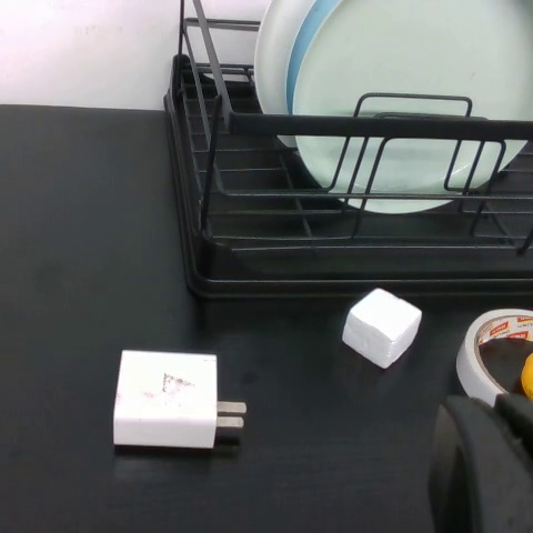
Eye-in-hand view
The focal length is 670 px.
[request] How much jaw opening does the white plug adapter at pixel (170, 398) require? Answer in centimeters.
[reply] 5.0 centimeters
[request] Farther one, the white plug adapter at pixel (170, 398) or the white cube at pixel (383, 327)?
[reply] The white cube
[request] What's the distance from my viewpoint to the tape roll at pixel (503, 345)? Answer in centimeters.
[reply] 44.0 centimeters
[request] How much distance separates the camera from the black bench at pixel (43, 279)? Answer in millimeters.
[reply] 446 millimeters
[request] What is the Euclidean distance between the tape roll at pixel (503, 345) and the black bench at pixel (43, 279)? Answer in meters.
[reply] 0.305 meters
